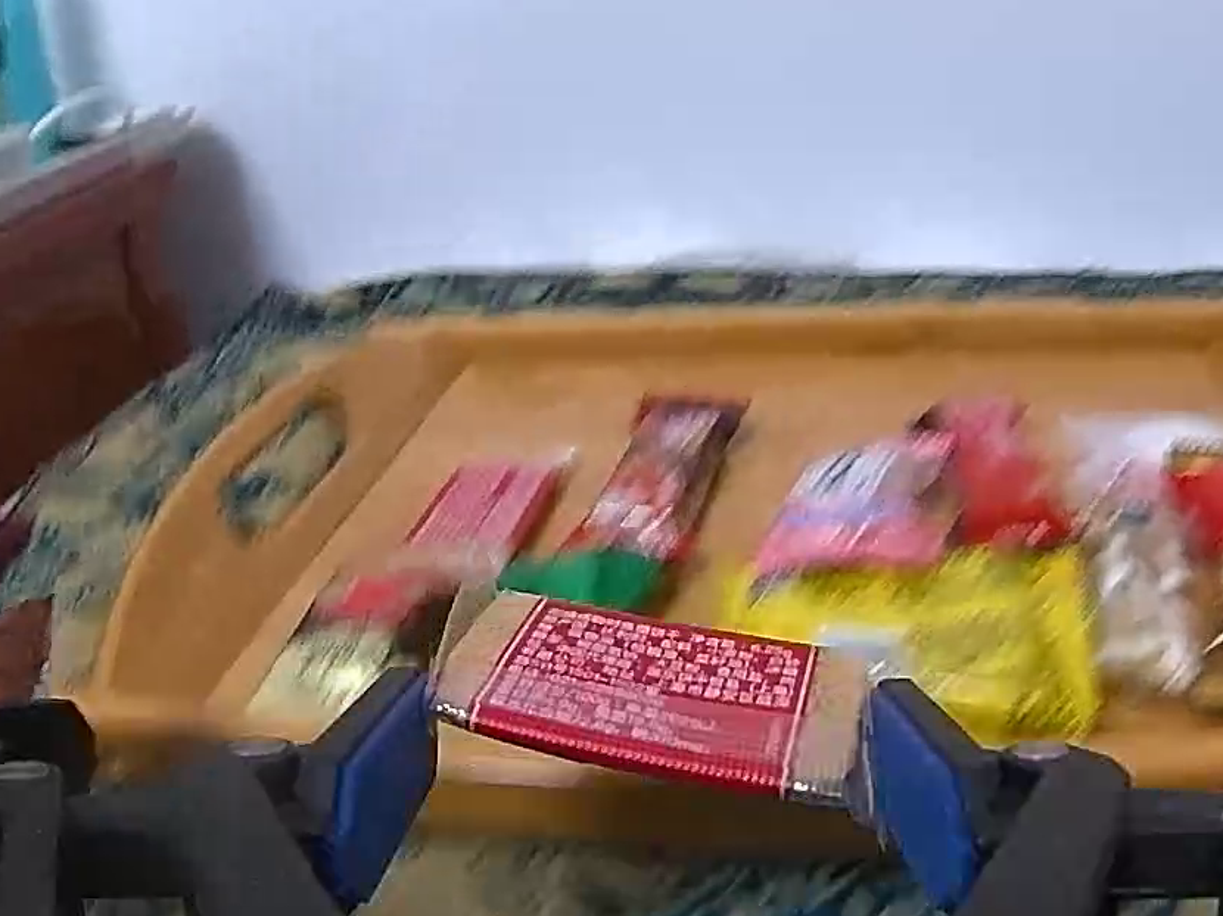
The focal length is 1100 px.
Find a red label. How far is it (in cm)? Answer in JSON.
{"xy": [587, 685], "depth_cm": 14.8}
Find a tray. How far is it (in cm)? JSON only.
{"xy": [423, 399], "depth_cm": 41.7}
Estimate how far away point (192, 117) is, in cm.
66.6
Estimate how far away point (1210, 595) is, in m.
0.230
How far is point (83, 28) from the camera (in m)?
0.650
